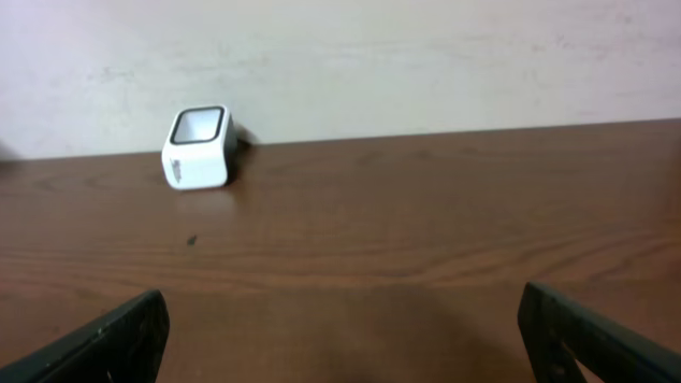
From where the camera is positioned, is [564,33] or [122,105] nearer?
[564,33]

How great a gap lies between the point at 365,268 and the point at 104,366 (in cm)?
28.3

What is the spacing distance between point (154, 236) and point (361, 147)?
0.33m

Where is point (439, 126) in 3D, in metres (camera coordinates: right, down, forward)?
(0.170, -0.112, 0.598)

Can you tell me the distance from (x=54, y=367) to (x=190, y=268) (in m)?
0.32

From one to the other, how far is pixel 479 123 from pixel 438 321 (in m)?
0.41

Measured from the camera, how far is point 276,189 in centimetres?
48.5

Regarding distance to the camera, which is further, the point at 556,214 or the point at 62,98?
the point at 62,98

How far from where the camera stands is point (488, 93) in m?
0.57

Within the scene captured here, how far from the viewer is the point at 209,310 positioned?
31.1 cm

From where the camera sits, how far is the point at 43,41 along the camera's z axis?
1.795 feet

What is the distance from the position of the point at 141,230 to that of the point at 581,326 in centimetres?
46.2

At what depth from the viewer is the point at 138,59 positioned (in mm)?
557

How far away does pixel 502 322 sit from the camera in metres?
0.28

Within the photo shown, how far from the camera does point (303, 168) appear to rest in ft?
1.75

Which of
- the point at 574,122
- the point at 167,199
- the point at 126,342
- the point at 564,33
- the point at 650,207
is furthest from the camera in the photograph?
the point at 574,122

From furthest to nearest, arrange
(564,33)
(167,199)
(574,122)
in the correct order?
(574,122)
(564,33)
(167,199)

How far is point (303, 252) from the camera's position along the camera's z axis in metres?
0.37

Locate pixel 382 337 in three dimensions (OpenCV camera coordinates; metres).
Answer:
(0.033, 0.114, 0.273)

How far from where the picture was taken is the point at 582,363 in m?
0.07

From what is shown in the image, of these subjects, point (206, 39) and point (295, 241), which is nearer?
point (295, 241)

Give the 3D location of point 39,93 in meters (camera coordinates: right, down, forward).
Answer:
(-0.522, -0.170, 0.592)

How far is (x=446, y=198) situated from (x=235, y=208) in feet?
0.88
